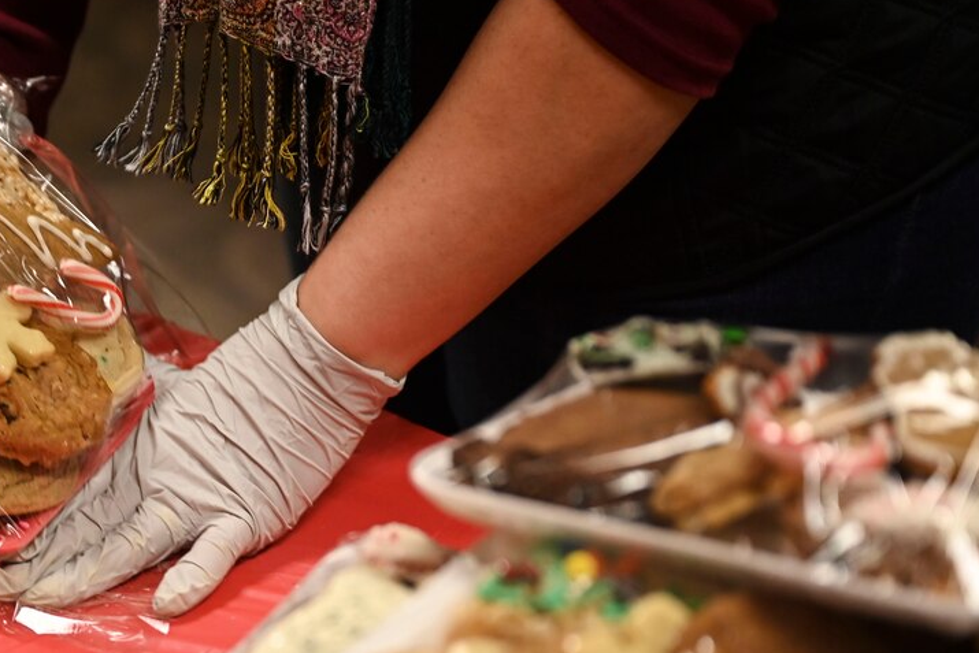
**what is distance of the surface at (356,108) to the camera
Options: 3.133 m | 0.597 m | 1.037 m | 1.803 m**
1.037 m

**The surface at (896,85) and the white latex glove @ (208,468): distance?
Options: 0.357 m | 1.336 m | 0.691 m**
0.357 m

**What distance is the white latex glove @ (208,468) from the camera at?
Options: 0.634 m | 0.385 m | 0.234 m | 1.042 m**
1.042 m

**What distance is the surface at (968,262) from the camera at?
Options: 1.032 m | 0.362 m | 0.728 m | 0.514 m**
1.032 m

**what depth is the surface at (451,274) at
Options: 1.953 m | 3.887 m | 0.981 m | 7.737 m**
0.981 m

**Quick sanity check: the surface at (896,85) more than 2.4 m out from the camera?
Options: No | Yes**
No

